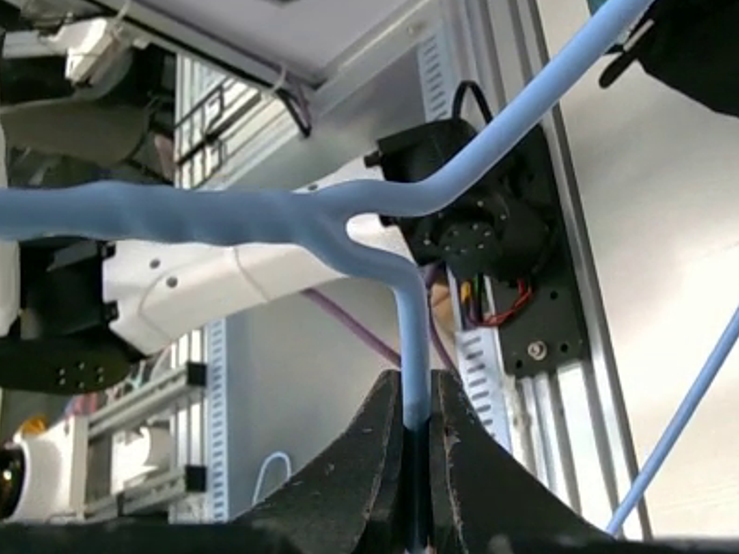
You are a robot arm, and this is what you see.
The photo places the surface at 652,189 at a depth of 48.6 cm.
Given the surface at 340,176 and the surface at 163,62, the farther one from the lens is the surface at 163,62.
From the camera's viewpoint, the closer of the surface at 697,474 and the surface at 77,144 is the surface at 697,474.
